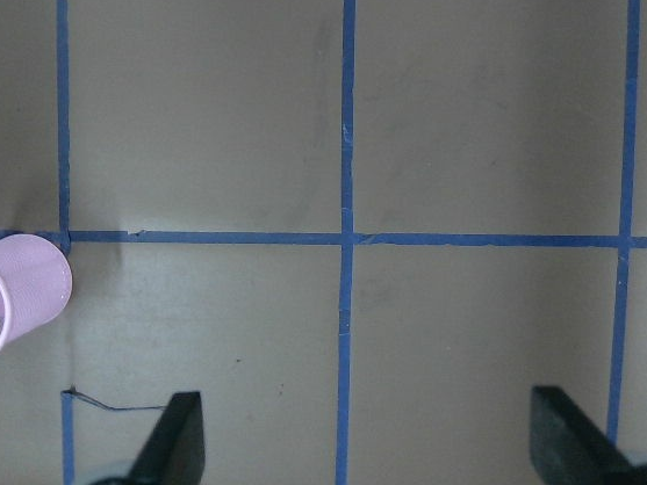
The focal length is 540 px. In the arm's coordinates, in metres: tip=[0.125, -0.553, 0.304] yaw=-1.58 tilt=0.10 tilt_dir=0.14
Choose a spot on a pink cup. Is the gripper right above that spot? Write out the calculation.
Pink cup: at (12, 282)
Going straight down, the gripper lands at: (343, 269)
Error right in the image ≈ -0.241 m
Error up in the image ≈ 0.005 m (as if seen from straight overhead; perspective puts the point's pixel below the landing spot)
Image right, in the arm's axes = (cos(yaw), sin(yaw)) = (cos(-1.58), sin(-1.58)) = (-0.009, -1.000)
Image up, in the arm's axes = (-sin(yaw), cos(yaw)) = (1.000, -0.009)
Move = error right · image right + error up · image up = -0.241 · (-0.009, -1.000) + 0.005 · (1.000, -0.009) = (0.007, 0.241) m
New position = tip + move = (0.125, -0.553) + (0.007, 0.241) = (0.132, -0.312) m
Length of the move = √(0.007² + 0.241²) = 0.241 m
Lined up (within 0.02 m)? 0.241 ≥ 0.02, so no
